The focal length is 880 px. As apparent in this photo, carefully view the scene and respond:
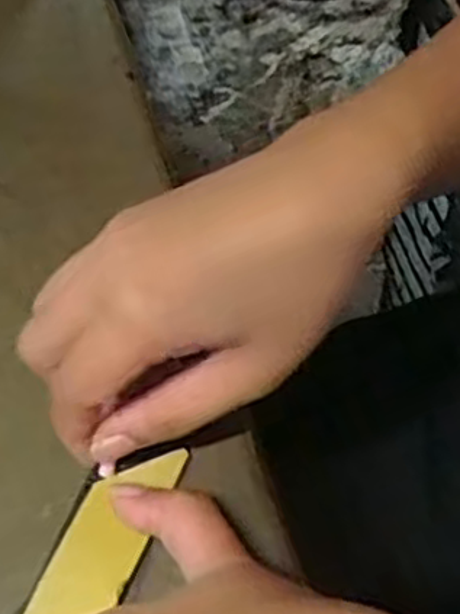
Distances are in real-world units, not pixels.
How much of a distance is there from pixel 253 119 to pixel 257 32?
81 mm

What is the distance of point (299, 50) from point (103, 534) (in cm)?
39.1

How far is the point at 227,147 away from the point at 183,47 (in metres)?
0.095

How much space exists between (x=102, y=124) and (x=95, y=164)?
0.96 inches

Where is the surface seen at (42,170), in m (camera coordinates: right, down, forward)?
(-0.086, -0.063, 0.394)

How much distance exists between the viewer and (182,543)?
0.279 metres

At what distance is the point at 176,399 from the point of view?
28.1 centimetres

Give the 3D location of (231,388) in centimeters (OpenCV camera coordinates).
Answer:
(0.0, 2.4, 27.3)

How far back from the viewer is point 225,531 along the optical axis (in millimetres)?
278

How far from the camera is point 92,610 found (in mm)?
287

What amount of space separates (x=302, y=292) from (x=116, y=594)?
116 millimetres

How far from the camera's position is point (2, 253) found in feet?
1.208

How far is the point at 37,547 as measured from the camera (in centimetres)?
29.8

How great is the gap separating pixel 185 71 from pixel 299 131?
320 mm

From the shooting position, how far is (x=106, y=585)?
29.1 cm

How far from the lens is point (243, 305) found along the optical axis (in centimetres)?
25.3

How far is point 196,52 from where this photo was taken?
1.877 ft

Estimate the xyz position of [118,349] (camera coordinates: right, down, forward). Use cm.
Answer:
(-3.3, 1.2, 25.7)
